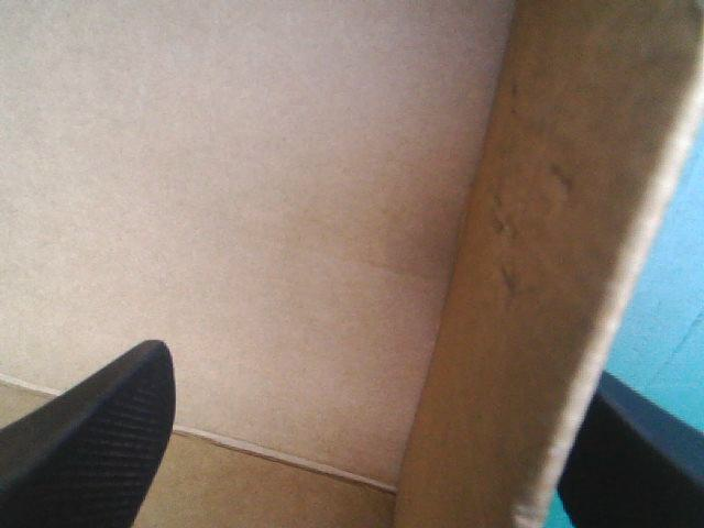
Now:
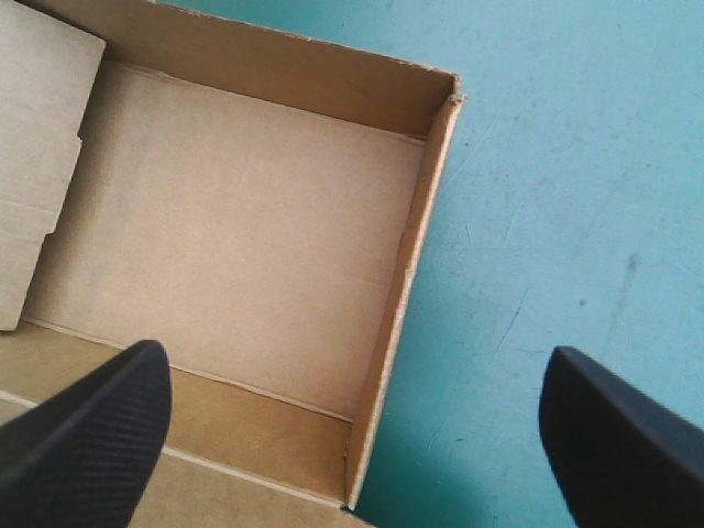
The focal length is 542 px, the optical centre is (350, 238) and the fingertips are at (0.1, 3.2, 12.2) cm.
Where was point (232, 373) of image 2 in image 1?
[193, 419]
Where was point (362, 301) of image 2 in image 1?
[395, 310]
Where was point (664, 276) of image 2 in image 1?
out of view
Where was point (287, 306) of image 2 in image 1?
[265, 319]
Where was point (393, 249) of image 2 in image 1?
[451, 215]
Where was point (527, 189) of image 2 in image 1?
out of view
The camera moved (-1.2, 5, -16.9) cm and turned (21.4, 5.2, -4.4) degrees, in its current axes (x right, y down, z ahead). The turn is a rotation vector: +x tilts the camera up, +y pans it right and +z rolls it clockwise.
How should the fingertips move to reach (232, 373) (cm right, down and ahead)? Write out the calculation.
Same point in image 1: (193, 419)
Lens distortion: small
With the camera's turn undone = (193, 419) rotated by (-21.4, -5.2, 4.4) degrees = (66, 684)
Disparity in y = 684 - 373 = 311 px
Pixels from centre = 684 - 238 = 446 px
Depth = (focal length * move down - pixels from centre * move ahead) / disparity = (542 * 5 - 446 * (-16.9)) / 311 = (2710 - (-7537.4)) / 311 = 10247.4 / 311 = 32.9 cm
Right of the camera = (x - centre x) * depth / focal length = (232 - 350) * 32.9 / 542 = -7.2 cm
Down from the camera = (y - centre y) * depth / focal length = (373 - 238) * 32.9 / 542 = 8.2 cm
Offset = (right, down, depth) - fingertips = (-7.2, 8.2, 32.9) - (0.1, 3.2, 12.2) = (-7.3, 5.0, 20.7) cm
Between the fingers? no
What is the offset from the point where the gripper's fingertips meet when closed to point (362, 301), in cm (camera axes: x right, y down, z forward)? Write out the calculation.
Same point in image 1: (395, 310)
Lens distortion: small
With the camera's turn undone = (395, 310) rotated by (-21.4, -5.2, 4.4) degrees = (333, 539)
Disparity in y = 539 - 301 = 238 px
Pixels from centre = 539 - 238 = 301 px
Depth = (focal length * move down - pixels from centre * move ahead) / disparity = (542 * 5 - 301 * (-16.9)) / 238 = (2710 - (-5086.9)) / 238 = 7796.9 / 238 = 32.8 cm
Right of the camera = (x - centre x) * depth / focal length = (362 - 350) * 32.8 / 542 = 0.7 cm
Down from the camera = (y - centre y) * depth / focal length = (301 - 238) * 32.8 / 542 = 3.8 cm
Offset = (right, down, depth) - fingertips = (0.7, 3.8, 32.8) - (0.1, 3.2, 12.2) = (0.6, 0.6, 20.6) cm
Between the fingers? no
